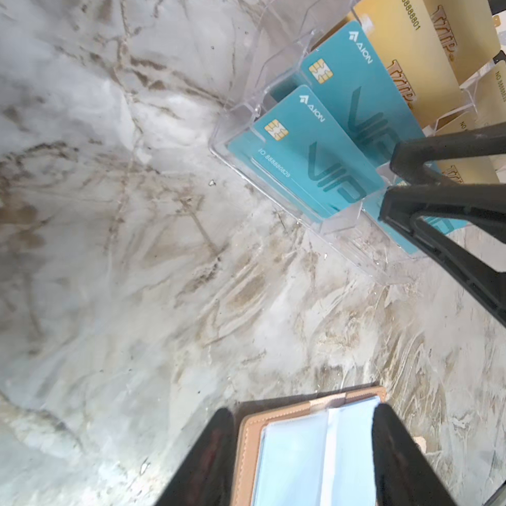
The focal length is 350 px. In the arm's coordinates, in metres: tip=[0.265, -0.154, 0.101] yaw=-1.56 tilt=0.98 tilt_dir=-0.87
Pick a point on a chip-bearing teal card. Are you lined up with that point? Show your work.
Chip-bearing teal card: pixel (307, 153)
Spot straight below the gripper: (142, 369)
Error right in the picture ~ 0.072 m
Error up in the picture ~ 0.100 m
Picture right, in the arm's axes = (cos(yaw), sin(yaw)) = (cos(-1.56), sin(-1.56)) = (0.011, -1.000)
Picture up, in the arm's axes = (-sin(yaw), cos(yaw)) = (1.000, 0.011)
Move = error right * picture right + error up * picture up = 0.072 * (0.011, -1.000) + 0.100 * (1.000, 0.011) = (0.101, -0.071) m
New position = tip + move = (0.265, -0.154) + (0.101, -0.071) = (0.366, -0.225) m
Distance to move = sqrt(0.101**2 + (-0.071)**2) = 0.123 m
Lined up (within 0.02 m)? 0.123 >= 0.02, so no
